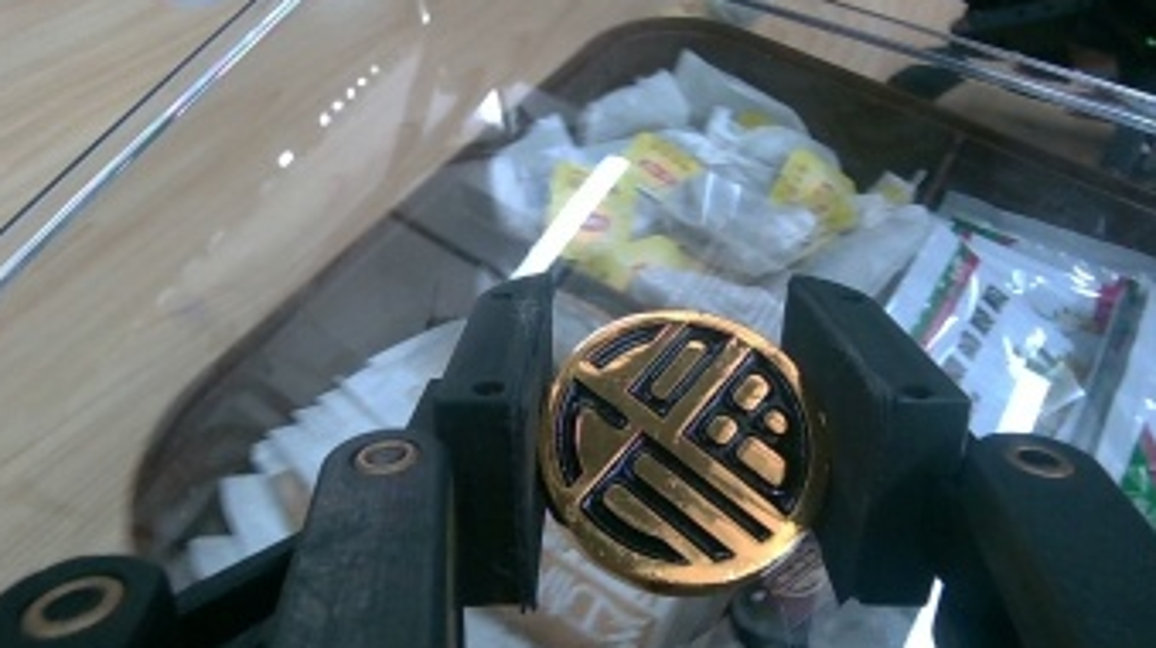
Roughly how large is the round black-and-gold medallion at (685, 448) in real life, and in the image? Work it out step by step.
Real size ≈ 3.3 cm
Edge pixels: (551, 491), (801, 411)
Size in pixels = √((801 − 551)² + (491 − 411)²) = 262 px
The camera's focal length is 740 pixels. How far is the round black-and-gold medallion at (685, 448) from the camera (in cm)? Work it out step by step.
Distance = focal length × real size / size in pixels = 740 × 3.3 / 262 = 9.3 cm
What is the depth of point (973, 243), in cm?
25.6
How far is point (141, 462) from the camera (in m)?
0.225
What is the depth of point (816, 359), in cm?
9.3
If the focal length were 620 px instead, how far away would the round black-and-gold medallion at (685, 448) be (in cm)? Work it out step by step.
Distance = focal length × real size / size in pixels = 620 × 3.3 / 262 = 7.8 cm
